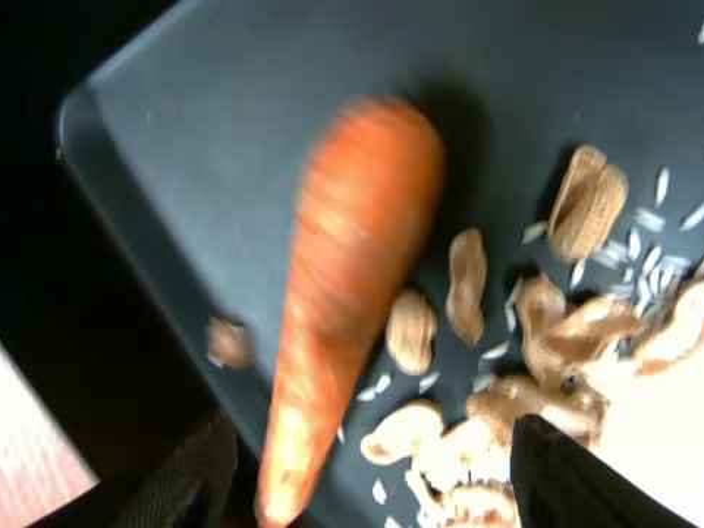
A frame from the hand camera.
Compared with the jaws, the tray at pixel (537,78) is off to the right.
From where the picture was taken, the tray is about 10.9 cm away.
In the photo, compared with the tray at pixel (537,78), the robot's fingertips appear lower.
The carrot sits 5.5 cm from the gripper's fingertips.
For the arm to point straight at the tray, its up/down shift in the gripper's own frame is 6.3 cm up.
